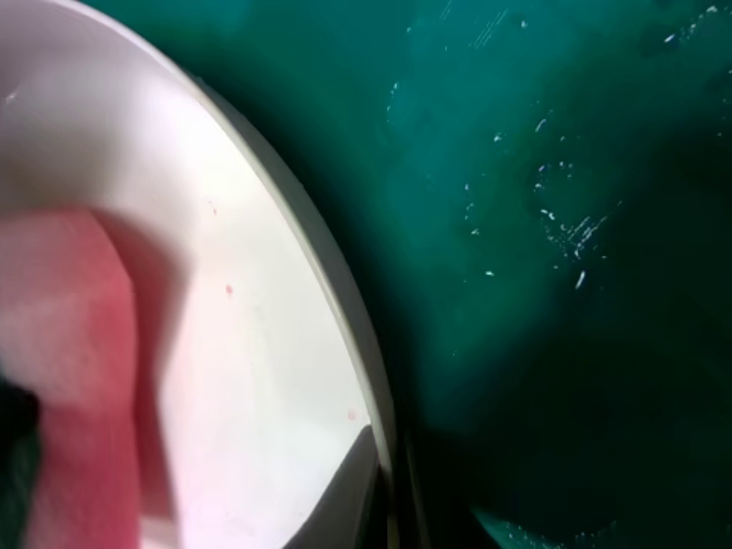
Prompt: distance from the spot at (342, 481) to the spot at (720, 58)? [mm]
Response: 76

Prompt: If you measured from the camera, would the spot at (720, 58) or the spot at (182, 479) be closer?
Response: spot at (720, 58)

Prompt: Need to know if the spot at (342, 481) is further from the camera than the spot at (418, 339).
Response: Nope.

